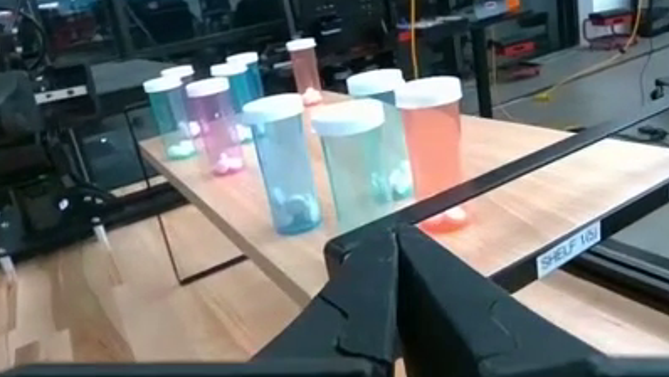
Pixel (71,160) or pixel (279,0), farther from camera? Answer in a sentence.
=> It would be pixel (279,0).
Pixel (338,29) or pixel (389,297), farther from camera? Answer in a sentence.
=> It would be pixel (338,29).
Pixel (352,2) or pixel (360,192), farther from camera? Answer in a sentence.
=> It would be pixel (352,2).
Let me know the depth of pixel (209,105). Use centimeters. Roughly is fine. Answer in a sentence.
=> I'd say 36 cm.
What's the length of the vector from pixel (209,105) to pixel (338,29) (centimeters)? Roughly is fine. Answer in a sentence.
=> That's roughly 222 cm.
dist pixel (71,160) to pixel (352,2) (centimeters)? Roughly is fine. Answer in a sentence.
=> I'd say 194 cm.
